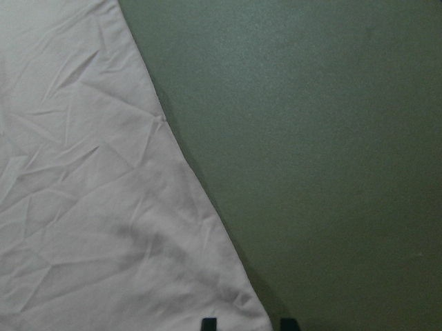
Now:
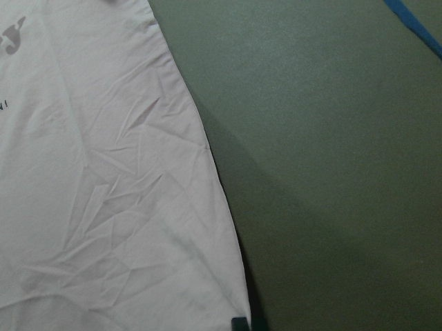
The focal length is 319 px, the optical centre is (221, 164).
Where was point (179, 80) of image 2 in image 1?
[125, 30]
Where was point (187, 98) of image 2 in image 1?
[133, 52]
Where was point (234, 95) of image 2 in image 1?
[190, 47]
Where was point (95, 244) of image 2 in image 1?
[5, 231]
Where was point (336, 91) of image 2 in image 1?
[315, 42]
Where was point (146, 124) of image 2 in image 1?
[79, 82]
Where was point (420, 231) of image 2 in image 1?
[419, 214]
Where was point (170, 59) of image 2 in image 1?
[116, 6]
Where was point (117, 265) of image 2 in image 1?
[30, 259]
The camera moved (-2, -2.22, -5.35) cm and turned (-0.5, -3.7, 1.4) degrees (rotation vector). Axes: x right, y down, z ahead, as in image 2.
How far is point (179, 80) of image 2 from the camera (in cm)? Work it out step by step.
In image 1: (125, 30)
Lens distortion: small
Without the rotation = (125, 30) rotated by (0.5, 3.7, -1.4) degrees = (144, 31)
Shift in y = 31 − 80 = -49 px
Pixels from centre = 31 − 164 = -133 px
Depth = (focal length × move down − pixels from centre × move ahead) / shift = (319 × (-2.22) − (-133) × (-5.35)) / (-49) = (-708.18 − 711.55) / (-49) = -1419.73 / (-49) = 29.0 cm
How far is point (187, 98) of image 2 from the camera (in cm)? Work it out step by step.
In image 1: (133, 52)
Lens distortion: small
Without the rotation = (133, 52) rotated by (0.5, 3.7, -1.4) degrees = (152, 53)
Shift in y = 53 − 98 = -45 px
Pixels from centre = 53 − 164 = -111 px
Depth = (focal length × move down − pixels from centre × move ahead) / shift = (319 × (-2.22) − (-111) × (-5.35)) / (-45) = (-708.18 − 593.85) / (-45) = -1302.03 / (-45) = 28.9 cm
